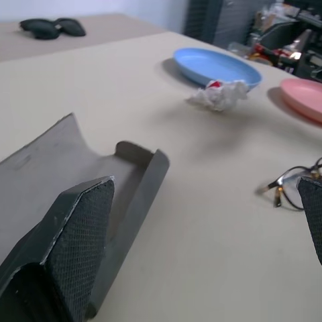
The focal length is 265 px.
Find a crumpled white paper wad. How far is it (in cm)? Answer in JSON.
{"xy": [221, 94], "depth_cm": 41.7}
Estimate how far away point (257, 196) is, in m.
0.28
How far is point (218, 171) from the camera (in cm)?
30.2
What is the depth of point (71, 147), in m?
0.26
